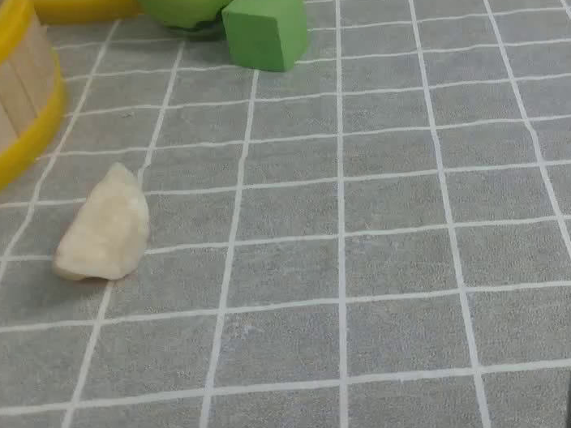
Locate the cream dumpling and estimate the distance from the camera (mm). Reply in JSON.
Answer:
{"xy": [100, 229], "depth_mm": 321}

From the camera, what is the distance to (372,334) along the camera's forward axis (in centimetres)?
28.0

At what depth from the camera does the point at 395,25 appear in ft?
1.534

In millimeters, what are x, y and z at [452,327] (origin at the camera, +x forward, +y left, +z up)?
(276, -64, -44)

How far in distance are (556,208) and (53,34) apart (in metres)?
0.352

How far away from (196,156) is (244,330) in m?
0.125

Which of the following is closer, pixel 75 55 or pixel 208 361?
pixel 208 361

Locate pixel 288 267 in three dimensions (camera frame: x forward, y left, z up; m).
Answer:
(0.315, -0.001, -0.023)

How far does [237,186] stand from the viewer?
1.192 ft

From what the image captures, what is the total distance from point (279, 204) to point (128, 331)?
0.091m

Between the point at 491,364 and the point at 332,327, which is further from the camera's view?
the point at 332,327

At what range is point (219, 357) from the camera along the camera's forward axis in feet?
0.930

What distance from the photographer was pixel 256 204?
0.350 meters

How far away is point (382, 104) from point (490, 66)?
0.234 feet

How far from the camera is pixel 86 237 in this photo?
0.316 meters

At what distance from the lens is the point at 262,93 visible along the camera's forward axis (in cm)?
42.7

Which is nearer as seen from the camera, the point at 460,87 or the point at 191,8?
the point at 460,87

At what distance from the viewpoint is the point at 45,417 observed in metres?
0.275
